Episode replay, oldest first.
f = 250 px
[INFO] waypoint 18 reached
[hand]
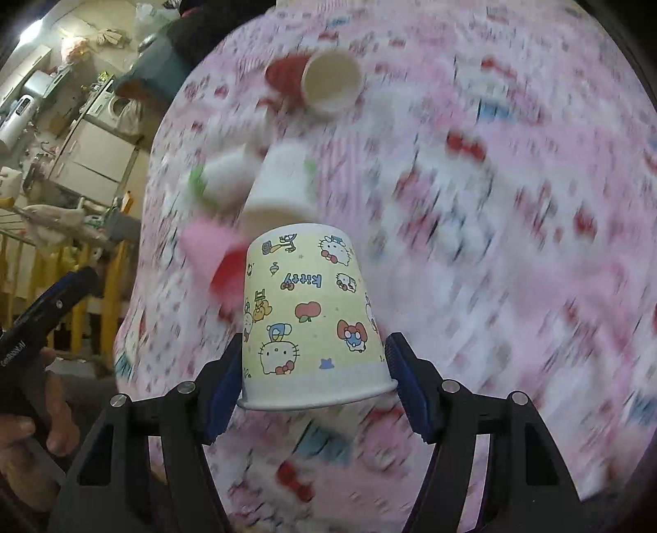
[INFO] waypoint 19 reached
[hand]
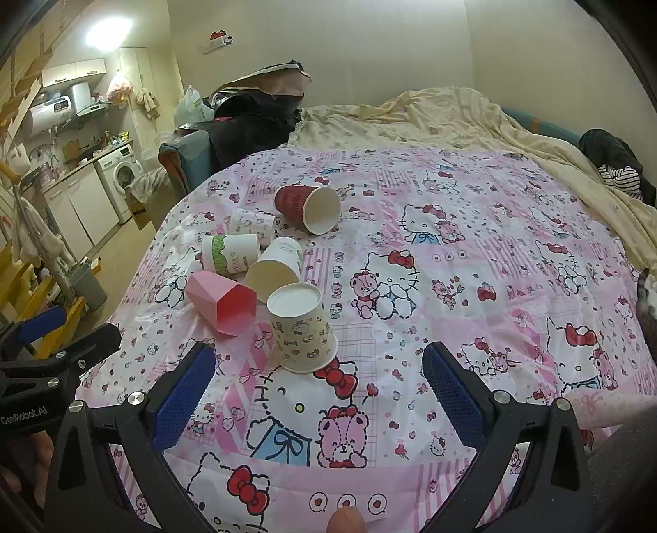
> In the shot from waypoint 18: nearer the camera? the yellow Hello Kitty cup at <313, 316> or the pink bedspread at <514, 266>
the yellow Hello Kitty cup
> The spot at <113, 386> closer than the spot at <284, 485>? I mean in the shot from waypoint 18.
no
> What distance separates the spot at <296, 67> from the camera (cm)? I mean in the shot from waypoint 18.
21.0 cm
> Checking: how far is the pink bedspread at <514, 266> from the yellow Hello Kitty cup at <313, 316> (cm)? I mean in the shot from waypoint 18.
17.7 cm
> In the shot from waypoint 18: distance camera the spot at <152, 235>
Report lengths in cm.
36.2 cm
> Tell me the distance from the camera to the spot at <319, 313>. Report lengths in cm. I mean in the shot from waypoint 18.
8.6 cm
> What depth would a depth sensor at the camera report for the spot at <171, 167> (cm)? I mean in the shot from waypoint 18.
35.4 cm
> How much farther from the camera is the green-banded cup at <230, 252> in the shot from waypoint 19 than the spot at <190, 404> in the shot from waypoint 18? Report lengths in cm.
28.3 cm
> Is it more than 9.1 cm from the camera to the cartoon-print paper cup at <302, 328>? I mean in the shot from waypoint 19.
yes
